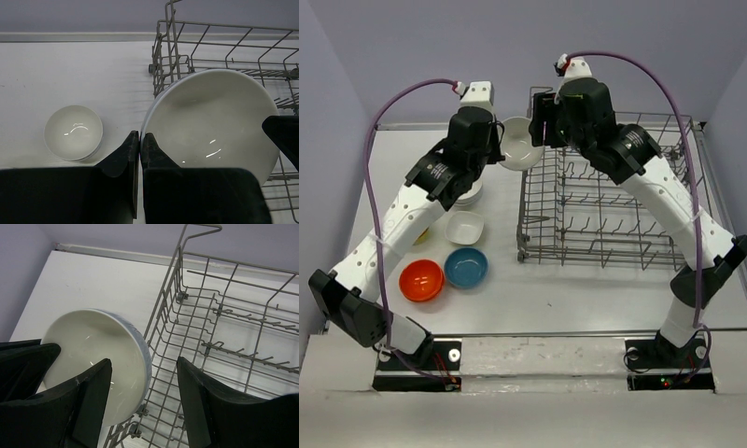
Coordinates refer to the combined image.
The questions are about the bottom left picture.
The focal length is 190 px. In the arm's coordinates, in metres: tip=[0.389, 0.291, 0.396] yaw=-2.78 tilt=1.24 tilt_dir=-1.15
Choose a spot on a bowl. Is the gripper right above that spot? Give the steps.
Bowl: at (88, 350)
Going straight down, the gripper lands at: (148, 365)
Gap right in the picture ≈ -0.078 m
Gap up in the picture ≈ 0.029 m
Picture right, in the arm's axes = (cos(yaw), sin(yaw)) = (cos(-2.78), sin(-2.78)) = (-0.935, -0.354)
Picture up, in the arm's axes = (-sin(yaw), cos(yaw)) = (0.354, -0.935)
Move = gap right × picture right + gap up × picture up = -0.078 × (-0.935, -0.354) + 0.029 × (0.354, -0.935) = (0.083, 0.000) m
New position = tip + move = (0.389, 0.291) + (0.083, 0.000) = (0.472, 0.291) m
Length of the move = √(0.083² + 0.000²) = 0.083 m
Lined up (within 0.02 m)? 0.083 ≥ 0.02, so no
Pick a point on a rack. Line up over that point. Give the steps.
Rack: at (224, 317)
Going straight down, the gripper lands at: (148, 365)
Gap right in the picture ≈ 0.149 m
Gap up in the picture ≈ 0.190 m
Picture right, in the arm's axes = (cos(yaw), sin(yaw)) = (cos(-2.78), sin(-2.78)) = (-0.935, -0.354)
Picture up, in the arm's axes = (-sin(yaw), cos(yaw)) = (0.354, -0.935)
Move = gap right × picture right + gap up × picture up = 0.149 × (-0.935, -0.354) + 0.190 × (0.354, -0.935) = (-0.072, -0.230) m
New position = tip + move = (0.389, 0.291) + (-0.072, -0.230) = (0.317, 0.061) m
Length of the move = √((-0.072)² + (-0.230)²) = 0.241 m
Lined up before the move (within 0.02 m)? 0.241 ≥ 0.02, so no
